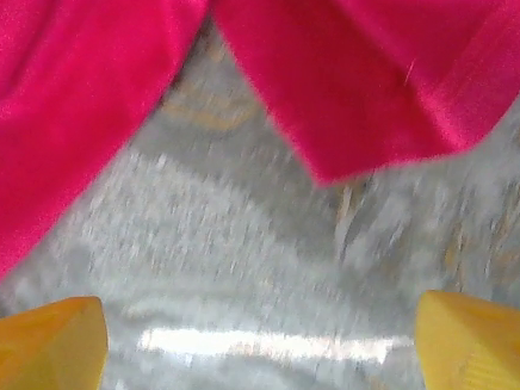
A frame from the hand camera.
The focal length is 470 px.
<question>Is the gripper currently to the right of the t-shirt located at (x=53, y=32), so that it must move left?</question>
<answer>Yes.</answer>
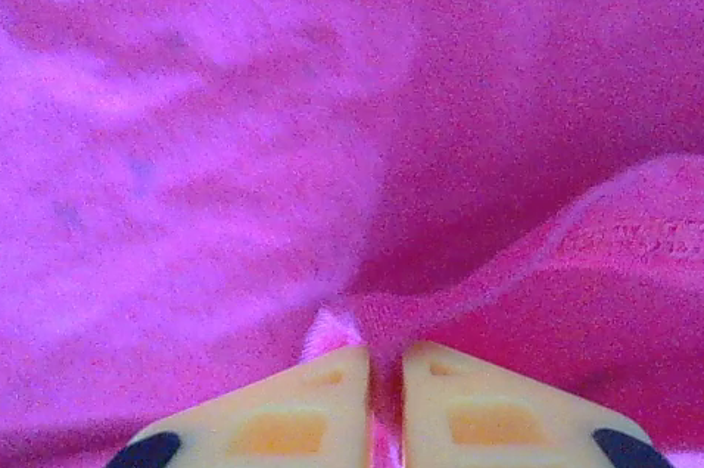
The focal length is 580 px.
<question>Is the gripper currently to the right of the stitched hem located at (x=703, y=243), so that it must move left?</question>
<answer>No.</answer>
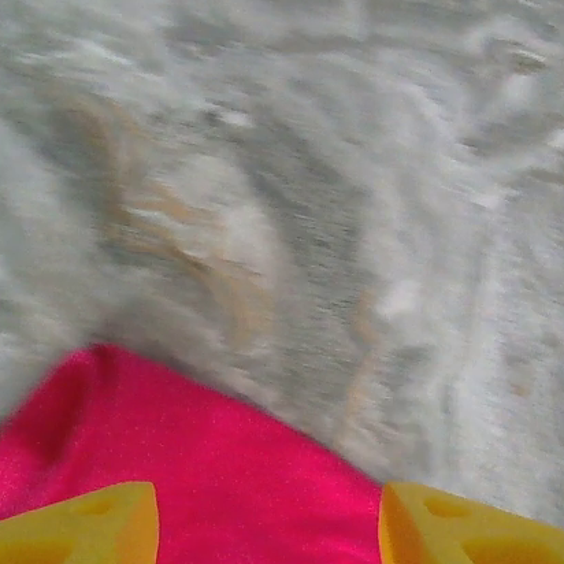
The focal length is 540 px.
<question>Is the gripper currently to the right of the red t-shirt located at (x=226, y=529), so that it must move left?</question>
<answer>Yes.</answer>
